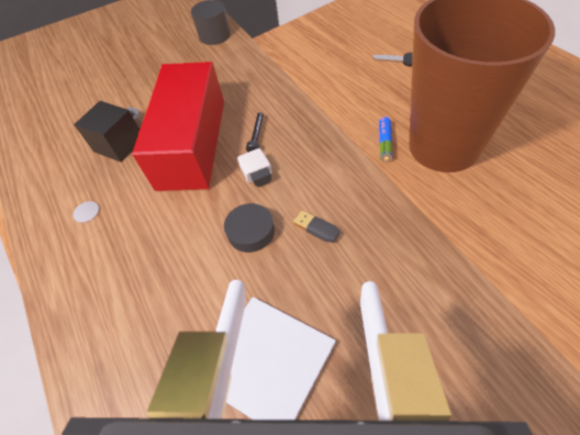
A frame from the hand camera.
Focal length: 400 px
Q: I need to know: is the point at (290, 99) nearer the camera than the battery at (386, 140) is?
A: No
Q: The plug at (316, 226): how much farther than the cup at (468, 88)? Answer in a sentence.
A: Relative to the camera, the plug at (316, 226) is deeper than the cup at (468, 88) by 49 mm.
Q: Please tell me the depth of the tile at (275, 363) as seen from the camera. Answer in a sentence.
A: The camera's distance to the tile at (275, 363) comes out to 242 mm.
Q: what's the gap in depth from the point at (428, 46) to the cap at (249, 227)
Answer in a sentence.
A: The cap at (249, 227) is more remote from the camera than the point at (428, 46) by 52 mm.
